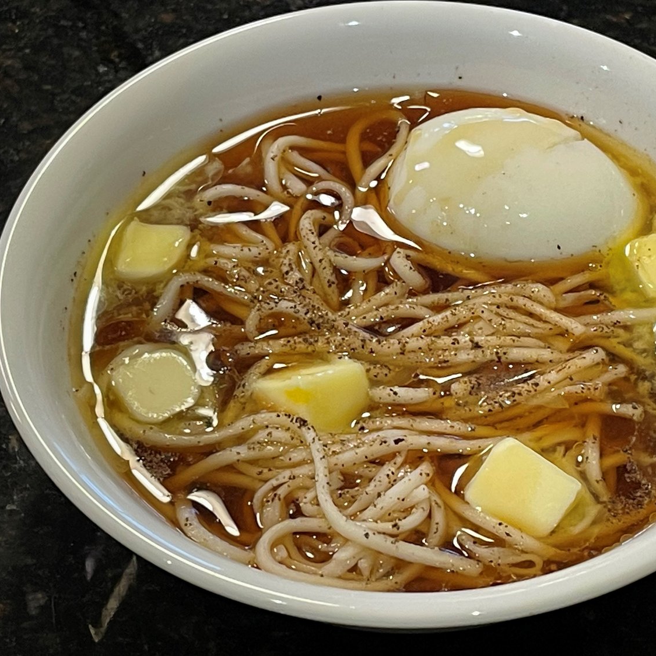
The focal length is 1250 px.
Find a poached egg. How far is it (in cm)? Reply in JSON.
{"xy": [509, 188], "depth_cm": 30.3}
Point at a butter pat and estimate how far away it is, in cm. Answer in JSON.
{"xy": [522, 488], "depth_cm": 26.6}
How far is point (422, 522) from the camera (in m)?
0.267
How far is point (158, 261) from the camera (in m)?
0.300
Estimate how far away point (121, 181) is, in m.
0.305
